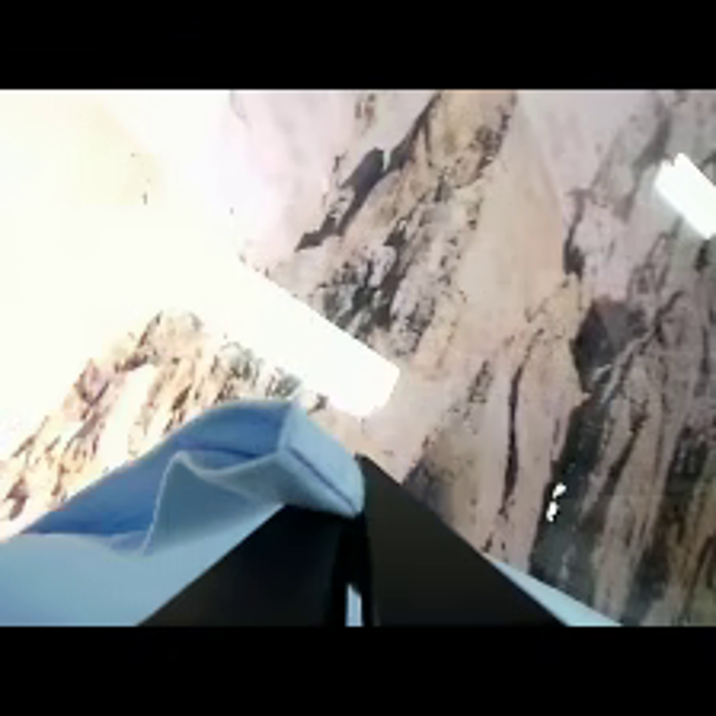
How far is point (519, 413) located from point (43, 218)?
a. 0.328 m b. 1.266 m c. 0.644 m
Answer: a.
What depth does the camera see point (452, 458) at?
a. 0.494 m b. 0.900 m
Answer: a.
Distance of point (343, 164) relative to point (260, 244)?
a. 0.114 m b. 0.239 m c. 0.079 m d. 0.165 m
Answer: c.
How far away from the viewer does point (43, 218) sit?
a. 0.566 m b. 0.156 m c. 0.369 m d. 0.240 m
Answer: c.
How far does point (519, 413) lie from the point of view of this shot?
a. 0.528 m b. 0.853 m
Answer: a.
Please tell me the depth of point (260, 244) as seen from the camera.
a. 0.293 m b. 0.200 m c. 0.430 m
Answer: c.
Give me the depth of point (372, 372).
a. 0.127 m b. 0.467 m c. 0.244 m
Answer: b.
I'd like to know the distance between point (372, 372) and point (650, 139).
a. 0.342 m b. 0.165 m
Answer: a.
